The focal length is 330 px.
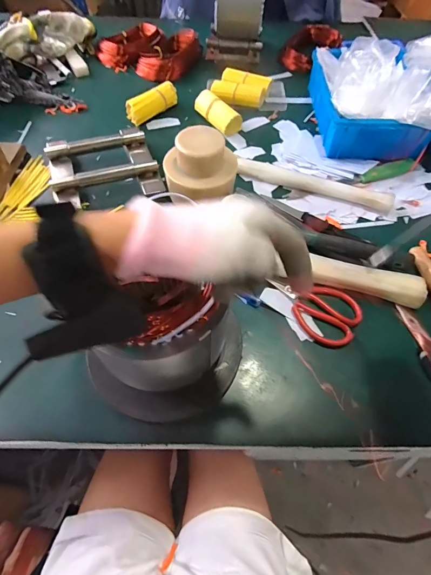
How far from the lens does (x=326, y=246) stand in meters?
0.487

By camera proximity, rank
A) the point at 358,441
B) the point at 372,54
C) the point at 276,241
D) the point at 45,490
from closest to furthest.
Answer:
the point at 276,241 < the point at 358,441 < the point at 372,54 < the point at 45,490

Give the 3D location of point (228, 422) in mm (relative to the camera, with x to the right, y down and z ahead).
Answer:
(16, 164, 400)

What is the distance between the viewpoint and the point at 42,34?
813 mm

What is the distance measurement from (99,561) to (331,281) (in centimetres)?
50.1

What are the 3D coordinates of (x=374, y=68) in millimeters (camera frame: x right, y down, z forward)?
(269, -369, 556)

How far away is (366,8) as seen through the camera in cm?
209.9

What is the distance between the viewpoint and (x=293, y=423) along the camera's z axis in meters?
0.395

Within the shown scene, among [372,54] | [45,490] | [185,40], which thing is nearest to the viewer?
[372,54]

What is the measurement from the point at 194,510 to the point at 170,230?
533 millimetres

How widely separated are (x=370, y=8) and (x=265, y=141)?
2.252m

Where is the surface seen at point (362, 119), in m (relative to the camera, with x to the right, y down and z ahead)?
(0.262, -0.300, 0.587)

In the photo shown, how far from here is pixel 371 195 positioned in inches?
22.18

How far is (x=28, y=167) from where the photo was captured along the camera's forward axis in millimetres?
622

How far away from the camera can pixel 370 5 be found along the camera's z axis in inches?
82.88

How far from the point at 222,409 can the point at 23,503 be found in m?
0.872

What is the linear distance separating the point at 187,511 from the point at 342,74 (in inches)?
31.90

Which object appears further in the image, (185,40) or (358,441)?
(185,40)

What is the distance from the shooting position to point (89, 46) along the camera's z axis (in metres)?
0.862

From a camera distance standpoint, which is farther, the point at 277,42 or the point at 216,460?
the point at 277,42

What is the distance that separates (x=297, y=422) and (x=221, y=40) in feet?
2.799

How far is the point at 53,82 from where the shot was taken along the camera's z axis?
76.5 cm
